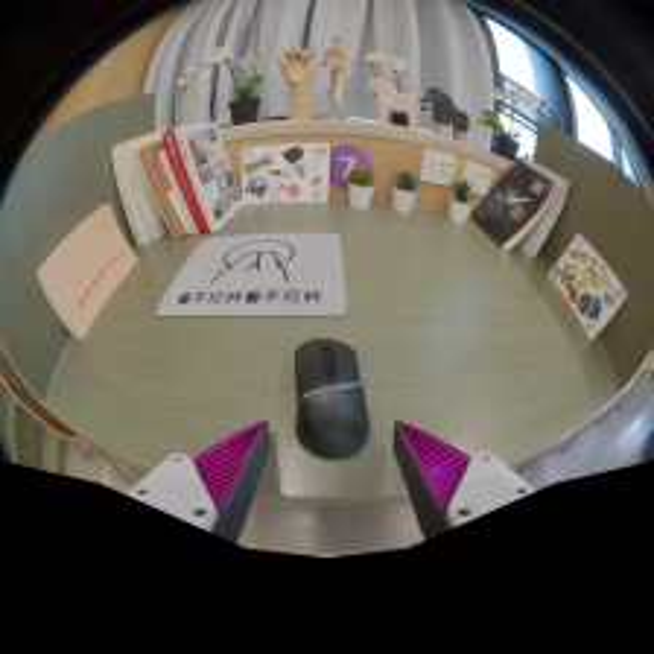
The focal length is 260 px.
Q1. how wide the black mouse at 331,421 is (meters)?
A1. 0.049

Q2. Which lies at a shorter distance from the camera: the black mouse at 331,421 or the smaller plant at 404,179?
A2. black mouse

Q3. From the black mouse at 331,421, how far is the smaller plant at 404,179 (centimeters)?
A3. 53.4

